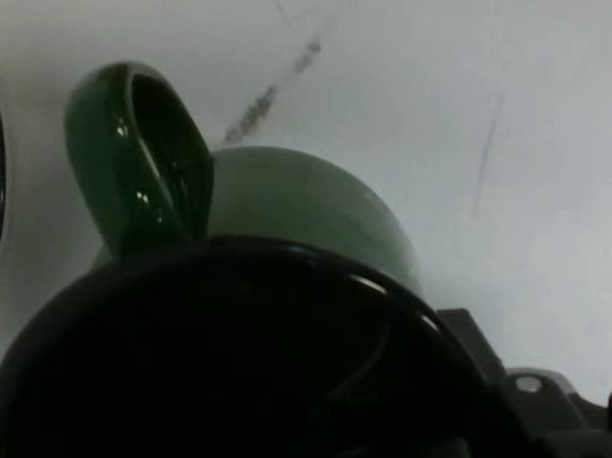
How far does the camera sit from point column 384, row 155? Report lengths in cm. I'd estimate 27.2 cm.
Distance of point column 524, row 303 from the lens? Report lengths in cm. 27.2 cm.
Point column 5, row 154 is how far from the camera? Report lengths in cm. It's 26.8 cm away.
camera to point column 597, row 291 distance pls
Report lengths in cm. I'd say 27.1 cm.
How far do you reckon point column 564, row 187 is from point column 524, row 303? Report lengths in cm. Estimated: 3.6 cm.
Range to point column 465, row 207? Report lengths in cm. The camera is 27.2 cm from point column 465, row 207.
